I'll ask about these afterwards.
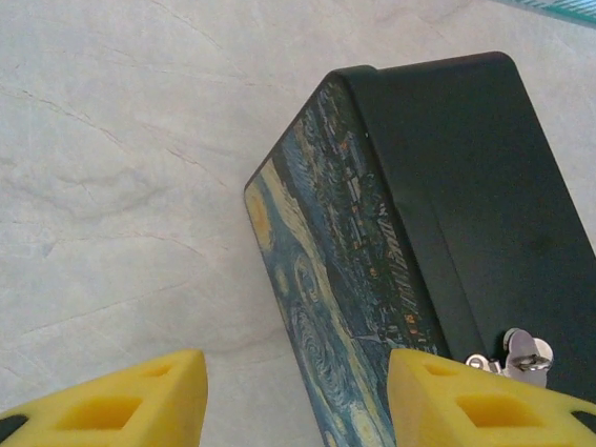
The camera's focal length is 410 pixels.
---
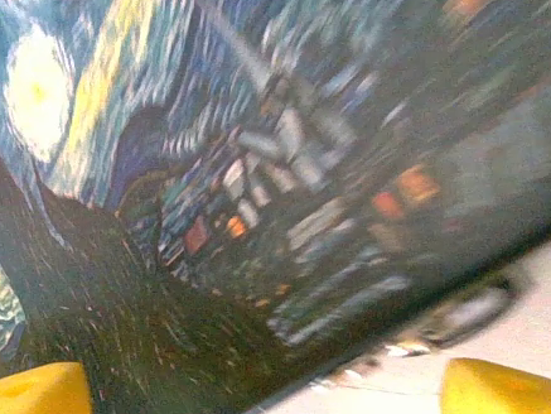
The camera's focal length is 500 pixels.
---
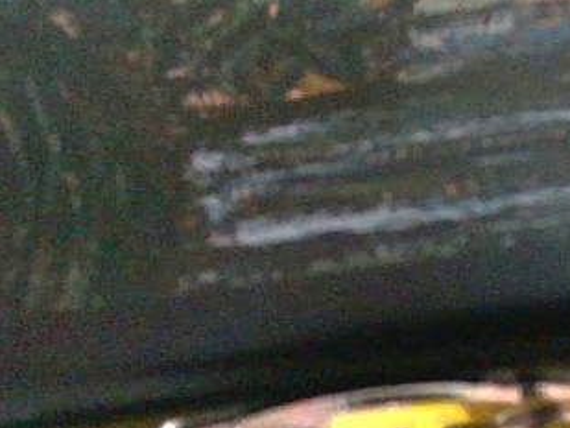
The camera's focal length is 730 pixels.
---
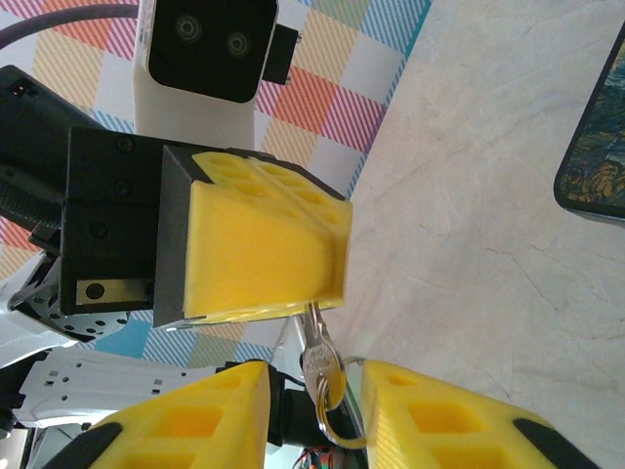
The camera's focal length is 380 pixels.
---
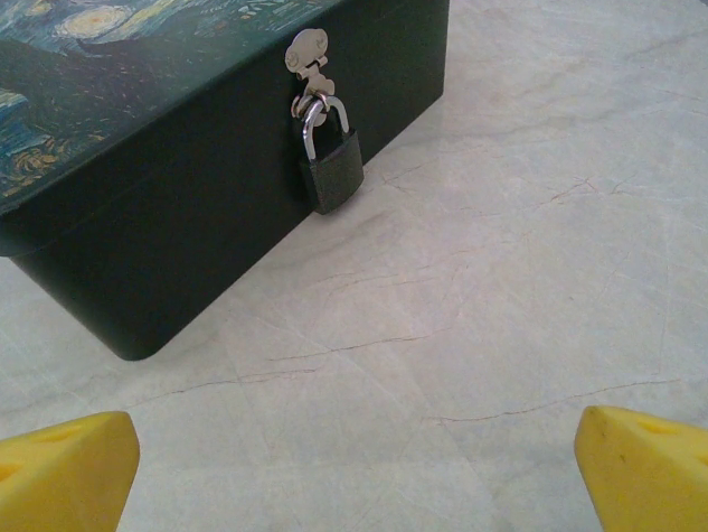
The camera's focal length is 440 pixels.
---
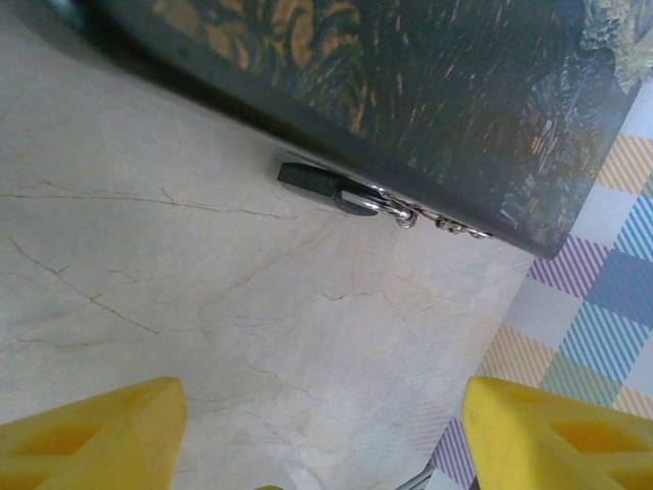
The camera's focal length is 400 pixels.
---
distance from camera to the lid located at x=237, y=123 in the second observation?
Its depth is about 3.1 in.

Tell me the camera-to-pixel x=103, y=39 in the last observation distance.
1.2 in or so.

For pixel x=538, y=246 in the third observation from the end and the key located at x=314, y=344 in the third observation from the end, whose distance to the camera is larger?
Pixel x=538, y=246 in the third observation from the end.

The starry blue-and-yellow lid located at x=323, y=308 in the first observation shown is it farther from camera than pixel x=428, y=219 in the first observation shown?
Yes.

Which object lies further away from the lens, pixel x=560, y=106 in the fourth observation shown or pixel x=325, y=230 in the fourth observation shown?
Pixel x=560, y=106 in the fourth observation shown lies farther out.

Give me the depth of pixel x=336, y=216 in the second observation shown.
Looks like 2.8 in.

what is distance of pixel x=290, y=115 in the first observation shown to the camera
About 13.1 in.

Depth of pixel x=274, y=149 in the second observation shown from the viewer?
Somewhere near 3.0 in.

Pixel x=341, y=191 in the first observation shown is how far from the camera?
About 7.2 in.

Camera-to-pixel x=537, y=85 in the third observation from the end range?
About 12.5 in.

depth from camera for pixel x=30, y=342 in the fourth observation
It's roughly 10.9 in from the lens.

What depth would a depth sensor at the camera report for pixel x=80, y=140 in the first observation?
Roughly 11.1 in from the viewpoint.

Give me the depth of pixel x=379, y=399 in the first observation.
The depth is 7.8 in.

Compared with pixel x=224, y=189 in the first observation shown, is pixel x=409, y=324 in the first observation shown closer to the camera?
Yes.

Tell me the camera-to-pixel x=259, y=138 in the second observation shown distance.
About 3.0 in from the camera.

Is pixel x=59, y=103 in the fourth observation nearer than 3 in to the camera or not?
No.

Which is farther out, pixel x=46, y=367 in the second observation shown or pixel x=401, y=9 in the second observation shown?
Pixel x=46, y=367 in the second observation shown.

